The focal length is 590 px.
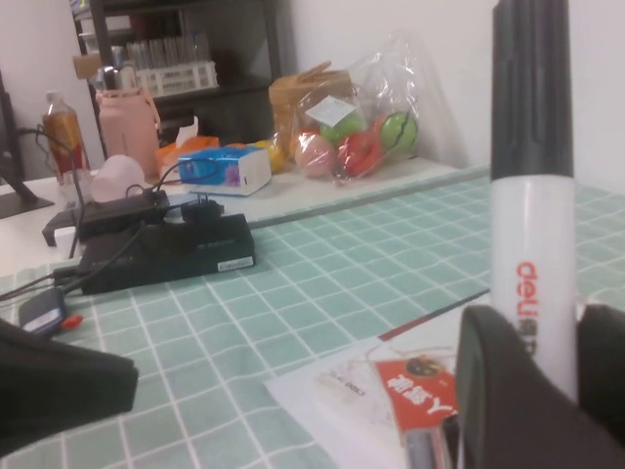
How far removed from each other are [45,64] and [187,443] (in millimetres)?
2536

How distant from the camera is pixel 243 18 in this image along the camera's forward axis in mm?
1926

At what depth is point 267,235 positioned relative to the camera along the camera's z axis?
80.1 centimetres

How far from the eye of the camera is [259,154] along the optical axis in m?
1.018

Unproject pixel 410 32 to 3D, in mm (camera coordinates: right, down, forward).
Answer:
(208, -419, 1156)

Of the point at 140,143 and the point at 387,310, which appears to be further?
the point at 140,143

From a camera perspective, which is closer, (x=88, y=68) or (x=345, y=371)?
(x=345, y=371)

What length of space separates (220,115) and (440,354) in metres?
1.818

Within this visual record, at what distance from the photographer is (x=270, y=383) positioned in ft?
1.537

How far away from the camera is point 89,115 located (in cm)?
266.1

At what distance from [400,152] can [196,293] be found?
61.9 centimetres

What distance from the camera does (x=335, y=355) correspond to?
19.67 inches

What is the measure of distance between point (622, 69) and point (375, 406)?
2.083 feet

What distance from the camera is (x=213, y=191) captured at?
101.9 centimetres

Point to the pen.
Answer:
(532, 235)

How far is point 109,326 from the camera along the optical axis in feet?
1.920

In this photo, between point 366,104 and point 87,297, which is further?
point 366,104

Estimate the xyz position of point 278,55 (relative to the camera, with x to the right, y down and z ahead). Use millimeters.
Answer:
(-73, -564, 1734)
